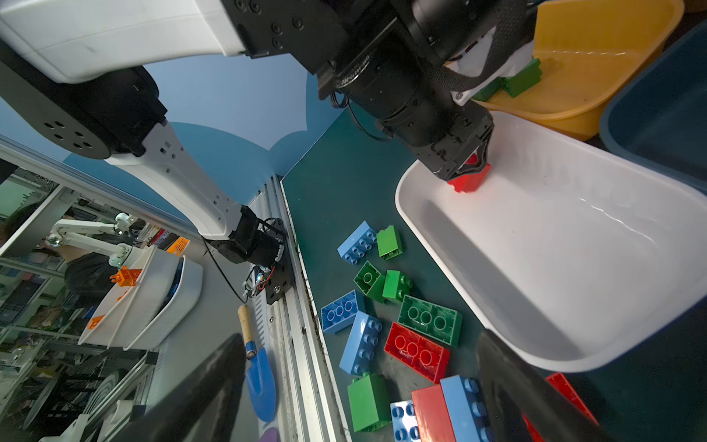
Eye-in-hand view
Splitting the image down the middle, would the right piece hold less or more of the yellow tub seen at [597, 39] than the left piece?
More
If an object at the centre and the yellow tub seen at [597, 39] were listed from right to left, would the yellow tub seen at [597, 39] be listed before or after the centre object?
Before
